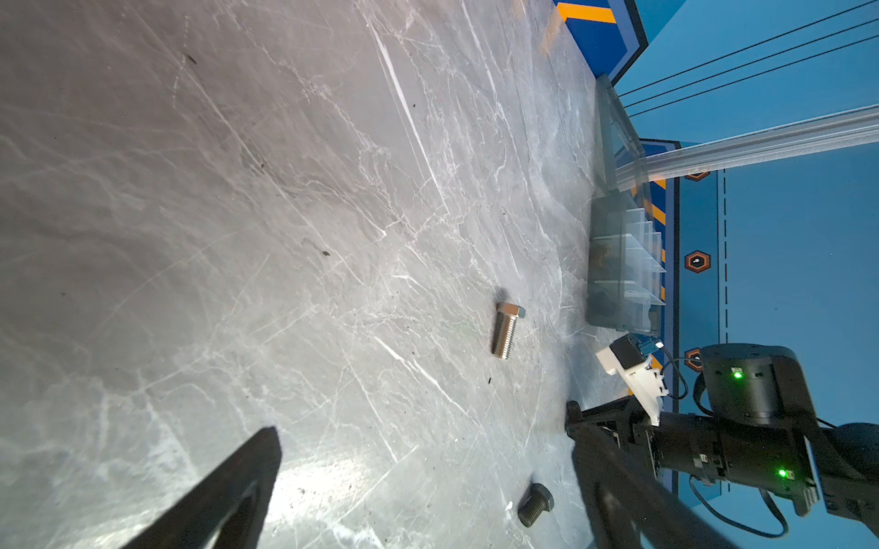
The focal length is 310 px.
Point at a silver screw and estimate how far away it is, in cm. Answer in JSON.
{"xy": [506, 333], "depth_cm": 29.8}
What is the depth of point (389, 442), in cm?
21.5
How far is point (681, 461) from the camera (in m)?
0.331
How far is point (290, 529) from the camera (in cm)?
16.8
